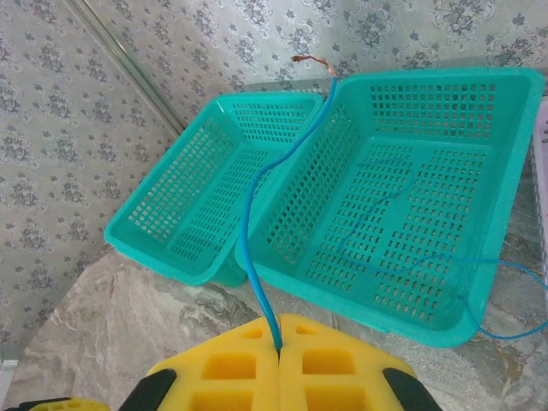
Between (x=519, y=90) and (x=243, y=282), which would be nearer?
(x=519, y=90)

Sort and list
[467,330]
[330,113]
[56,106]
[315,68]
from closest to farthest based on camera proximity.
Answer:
[467,330] < [330,113] < [315,68] < [56,106]

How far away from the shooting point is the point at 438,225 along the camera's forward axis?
426 mm

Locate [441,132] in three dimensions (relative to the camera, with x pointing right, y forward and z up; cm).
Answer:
(24.6, 49.2, 10.9)

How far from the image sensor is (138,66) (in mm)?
757

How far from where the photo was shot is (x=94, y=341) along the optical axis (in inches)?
21.69

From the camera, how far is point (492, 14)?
1.289 feet

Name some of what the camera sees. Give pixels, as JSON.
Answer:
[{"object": "single blue cable", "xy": [245, 229]}]

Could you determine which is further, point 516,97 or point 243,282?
point 243,282

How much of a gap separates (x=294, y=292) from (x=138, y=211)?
1.156ft

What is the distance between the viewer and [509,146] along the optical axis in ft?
1.186

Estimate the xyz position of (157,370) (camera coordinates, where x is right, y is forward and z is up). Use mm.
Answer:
(-23, 64, -32)

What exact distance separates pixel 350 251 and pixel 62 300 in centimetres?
62.9

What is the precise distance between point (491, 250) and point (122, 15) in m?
0.746

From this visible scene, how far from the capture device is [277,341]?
7.5 cm

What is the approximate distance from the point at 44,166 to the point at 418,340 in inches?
27.92

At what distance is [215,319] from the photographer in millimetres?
482

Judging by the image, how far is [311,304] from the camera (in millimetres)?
436
